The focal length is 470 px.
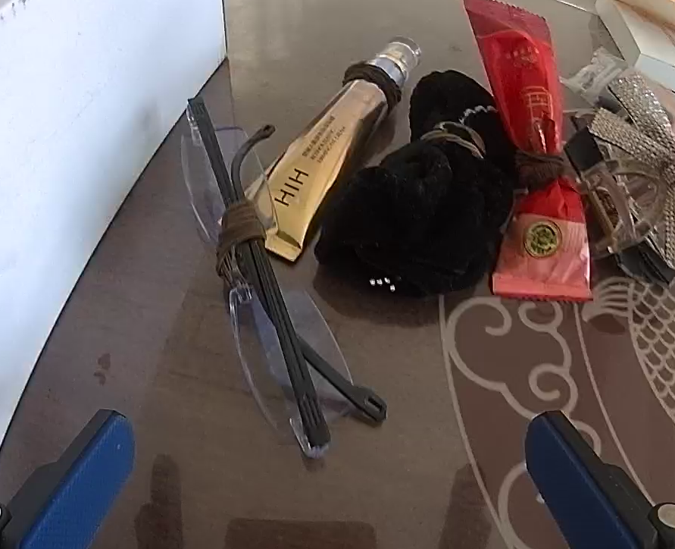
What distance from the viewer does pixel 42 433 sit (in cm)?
12.1

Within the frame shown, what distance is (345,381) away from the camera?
0.133 m

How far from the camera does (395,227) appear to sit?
0.145m

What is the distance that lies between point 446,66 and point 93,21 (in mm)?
201

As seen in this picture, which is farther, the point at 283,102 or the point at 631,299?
the point at 283,102

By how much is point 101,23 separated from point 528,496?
0.201 m

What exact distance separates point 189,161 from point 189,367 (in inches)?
3.76

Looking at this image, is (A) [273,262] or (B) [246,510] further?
(A) [273,262]

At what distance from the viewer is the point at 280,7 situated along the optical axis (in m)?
0.287

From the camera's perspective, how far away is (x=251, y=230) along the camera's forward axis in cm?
13.4

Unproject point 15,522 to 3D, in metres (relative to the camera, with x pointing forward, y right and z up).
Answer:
(0.059, -0.056, -0.043)

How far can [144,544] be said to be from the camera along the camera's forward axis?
0.108 m

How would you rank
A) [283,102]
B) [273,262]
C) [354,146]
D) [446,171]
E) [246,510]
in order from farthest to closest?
[283,102], [354,146], [273,262], [446,171], [246,510]

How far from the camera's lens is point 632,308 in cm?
16.5

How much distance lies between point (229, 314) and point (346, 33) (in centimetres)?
20.6

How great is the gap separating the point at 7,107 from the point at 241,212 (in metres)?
0.076

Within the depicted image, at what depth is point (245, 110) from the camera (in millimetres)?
214

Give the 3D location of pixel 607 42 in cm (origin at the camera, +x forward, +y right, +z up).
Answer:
(31.9, 23.4, 20.1)

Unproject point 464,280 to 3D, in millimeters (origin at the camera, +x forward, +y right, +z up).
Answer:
(155, 43, -2)

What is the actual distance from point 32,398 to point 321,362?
98 millimetres

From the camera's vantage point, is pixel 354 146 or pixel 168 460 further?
pixel 354 146

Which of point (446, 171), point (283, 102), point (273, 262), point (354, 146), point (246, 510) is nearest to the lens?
point (246, 510)

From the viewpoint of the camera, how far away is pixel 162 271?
6.28 inches
